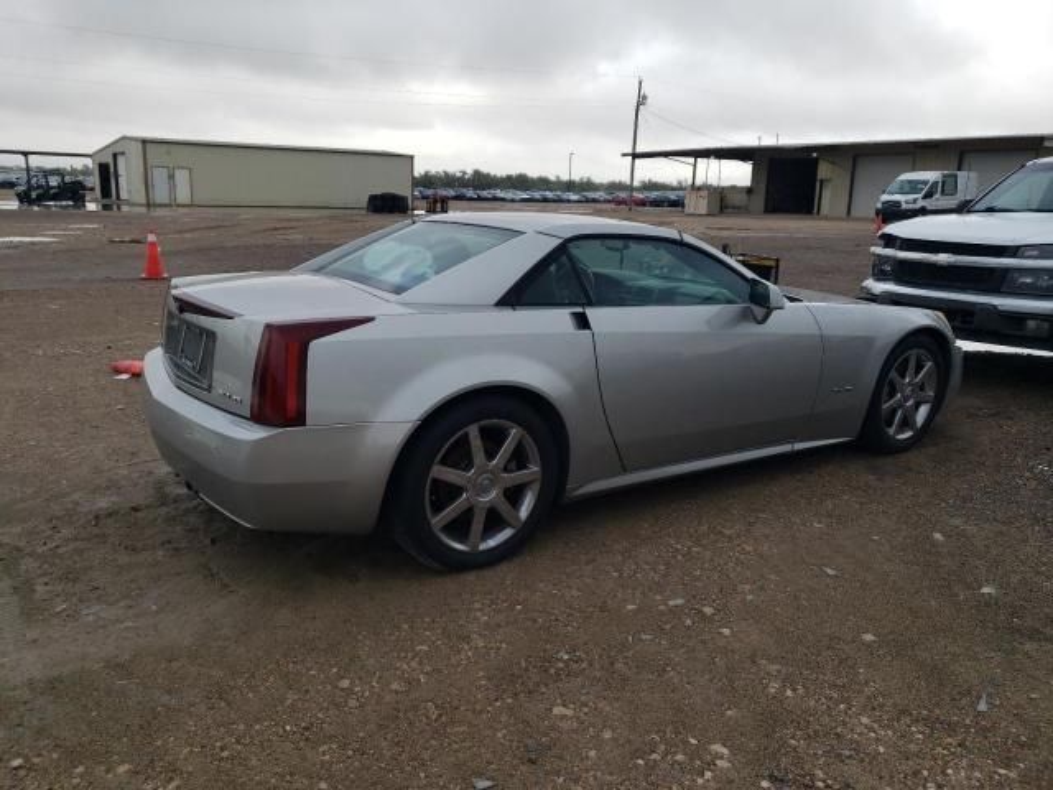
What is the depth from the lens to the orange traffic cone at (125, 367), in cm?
685.2
